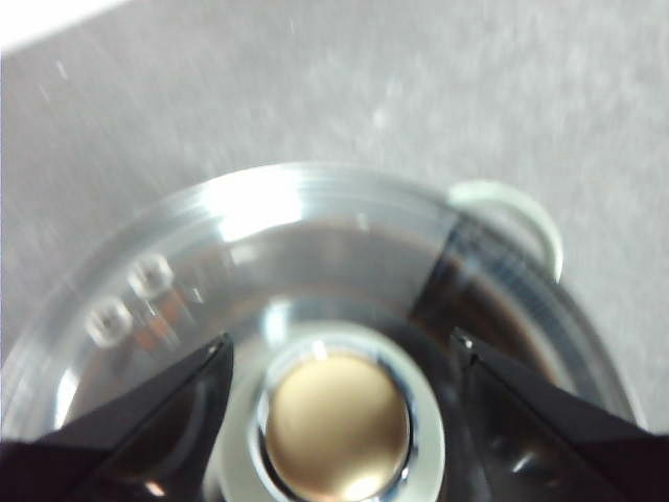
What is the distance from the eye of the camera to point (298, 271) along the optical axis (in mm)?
245

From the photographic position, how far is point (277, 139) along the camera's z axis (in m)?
0.419

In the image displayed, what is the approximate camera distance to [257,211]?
22.6 cm

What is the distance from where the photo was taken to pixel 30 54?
0.454m

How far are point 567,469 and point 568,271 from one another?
0.326 meters

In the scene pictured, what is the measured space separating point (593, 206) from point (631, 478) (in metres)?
0.384

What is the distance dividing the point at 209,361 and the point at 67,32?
49.4 cm

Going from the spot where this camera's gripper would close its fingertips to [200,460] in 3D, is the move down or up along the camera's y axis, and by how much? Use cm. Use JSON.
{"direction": "down", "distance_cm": 2.1}

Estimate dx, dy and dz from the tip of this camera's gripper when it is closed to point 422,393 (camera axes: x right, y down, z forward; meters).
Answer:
(0.025, 0.018, 0.017)

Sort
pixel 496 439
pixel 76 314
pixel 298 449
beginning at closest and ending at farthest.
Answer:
pixel 496 439 < pixel 298 449 < pixel 76 314

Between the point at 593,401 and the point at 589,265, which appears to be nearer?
the point at 593,401

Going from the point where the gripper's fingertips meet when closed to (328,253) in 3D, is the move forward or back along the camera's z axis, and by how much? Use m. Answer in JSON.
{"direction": "forward", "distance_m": 0.110}

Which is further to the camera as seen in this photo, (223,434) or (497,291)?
(497,291)

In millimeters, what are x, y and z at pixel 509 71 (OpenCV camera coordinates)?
(165, -178, 471)

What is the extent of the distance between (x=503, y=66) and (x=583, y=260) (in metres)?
0.217

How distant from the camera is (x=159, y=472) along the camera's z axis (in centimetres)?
9.0

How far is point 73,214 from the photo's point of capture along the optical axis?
0.375m

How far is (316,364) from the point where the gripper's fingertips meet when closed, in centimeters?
1.0

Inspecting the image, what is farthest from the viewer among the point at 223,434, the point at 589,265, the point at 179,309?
the point at 589,265

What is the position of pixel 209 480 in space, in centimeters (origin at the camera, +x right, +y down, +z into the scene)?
(-4.1, 7.0, 14.6)

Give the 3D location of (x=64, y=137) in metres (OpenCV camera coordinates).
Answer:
(-0.239, -0.098, 0.410)

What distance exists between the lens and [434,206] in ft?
0.753

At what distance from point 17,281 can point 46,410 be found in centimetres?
21.0

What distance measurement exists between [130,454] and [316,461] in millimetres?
58

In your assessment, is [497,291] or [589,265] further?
[589,265]

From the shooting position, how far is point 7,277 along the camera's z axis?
1.151 ft

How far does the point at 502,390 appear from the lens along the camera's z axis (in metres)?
0.099
